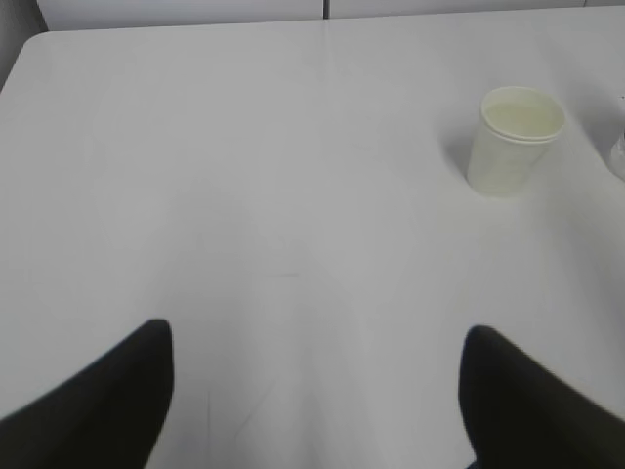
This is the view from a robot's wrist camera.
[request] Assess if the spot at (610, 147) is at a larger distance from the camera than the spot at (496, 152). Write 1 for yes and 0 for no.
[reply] 1
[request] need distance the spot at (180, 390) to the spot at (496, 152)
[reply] Around 30.9 cm.
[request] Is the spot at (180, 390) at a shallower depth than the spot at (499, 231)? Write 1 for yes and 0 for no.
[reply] 1
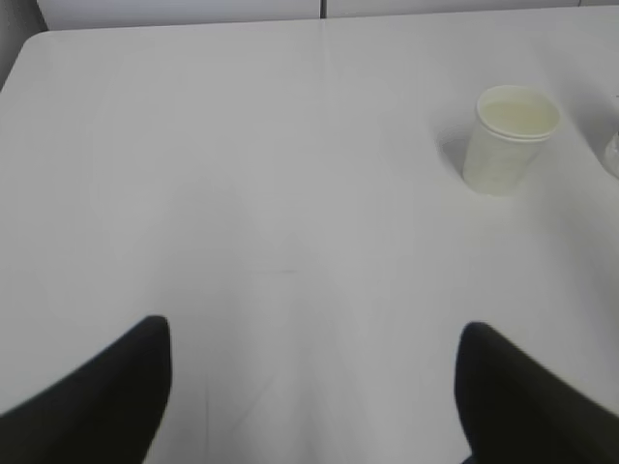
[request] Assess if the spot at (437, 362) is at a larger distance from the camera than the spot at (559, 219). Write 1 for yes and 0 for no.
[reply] 0
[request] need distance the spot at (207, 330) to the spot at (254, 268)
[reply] Around 6.4 cm.
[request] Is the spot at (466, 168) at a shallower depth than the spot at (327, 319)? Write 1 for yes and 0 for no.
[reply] 0
